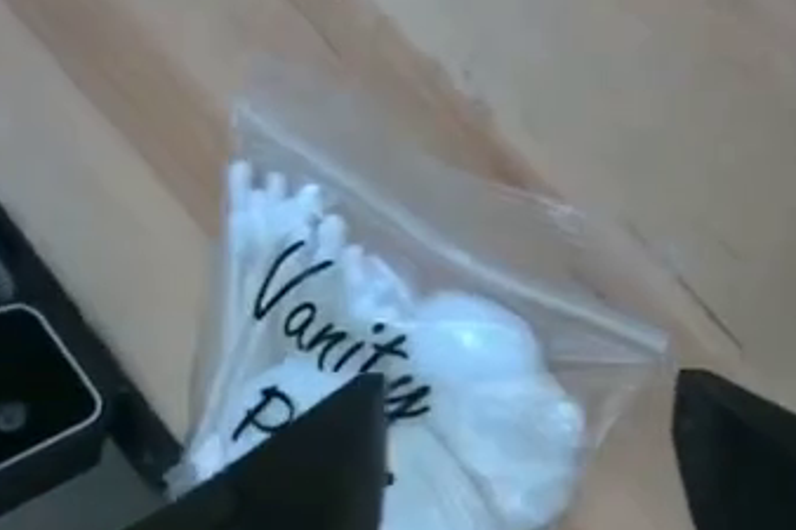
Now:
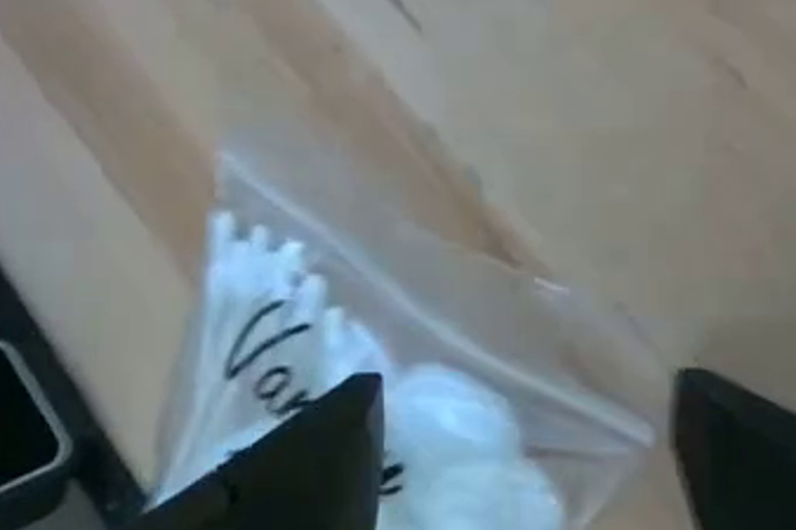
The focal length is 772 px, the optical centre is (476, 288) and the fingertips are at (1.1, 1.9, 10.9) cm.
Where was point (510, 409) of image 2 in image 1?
[529, 329]
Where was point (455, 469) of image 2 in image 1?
[480, 389]
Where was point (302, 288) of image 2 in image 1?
[321, 229]
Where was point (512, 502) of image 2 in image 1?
[534, 418]
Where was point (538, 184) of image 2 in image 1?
[544, 109]
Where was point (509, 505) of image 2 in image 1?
[532, 420]
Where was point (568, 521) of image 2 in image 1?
[588, 431]
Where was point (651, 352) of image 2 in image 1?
[662, 264]
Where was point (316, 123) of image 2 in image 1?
[327, 66]
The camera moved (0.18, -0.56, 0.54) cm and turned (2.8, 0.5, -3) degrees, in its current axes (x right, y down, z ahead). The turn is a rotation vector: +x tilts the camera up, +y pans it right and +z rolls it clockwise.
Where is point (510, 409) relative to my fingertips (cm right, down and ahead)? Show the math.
Match in image 1: (529, 329)
Lens distortion: small
Without the rotation = (529, 329) rotated by (-2.8, -0.5, 3) degrees = (519, 369)
Parallax in y = 369 − 409 = -40 px
Pixels from centre = 369 − 288 = 81 px
Depth = (focal length × move down − pixels from centre × move ahead) ÷ parallax = (772 × (-0.56) − 81 × 0.54) ÷ (-40) = (-432.32 − 43.74) ÷ (-40) = -476.06 ÷ (-40) = 11.9 cm
Right of the camera = (x − centre x) × depth ÷ focal length = (510 − 476) × 11.9 ÷ 772 = 0.5 cm
Down from the camera = (y − centre y) × depth ÷ focal length = (409 − 288) × 11.9 ÷ 772 = 1.9 cm
Offset = (right, down, depth) − fingertips = (0.5, 1.9, 11.9) − (1.1, 1.9, 10.9) = (-0.6, 0.0, 1.0) cm
Would closing now pinch that exact spot? maybe
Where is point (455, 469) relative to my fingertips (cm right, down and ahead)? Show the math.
Match in image 1: (480, 389)
Lens distortion: small
Without the rotation = (480, 389) rotated by (-2.8, -0.5, 3) degrees = (467, 428)
Parallax in y = 428 − 469 = -41 px
Pixels from centre = 428 − 288 = 140 px
Depth = (focal length × move down − pixels from centre × move ahead) ÷ parallax = (772 × (-0.56) − 140 × 0.54) ÷ (-41) = (-432.32 − 75.6) ÷ (-41) = -507.92 ÷ (-41) = 12.4 cm
Right of the camera = (x − centre x) × depth ÷ focal length = (455 − 476) × 12.4 ÷ 772 = -0.3 cm
Down from the camera = (y − centre y) × depth ÷ focal length = (469 − 288) × 12.4 ÷ 772 = 2.9 cm
Offset = (right, down, depth) − fingertips = (-0.3, 2.9, 12.4) − (1.1, 1.9, 10.9) = (-1.4, 1.0, 1.5) cm
Would closing now pinch that exact spot? maybe
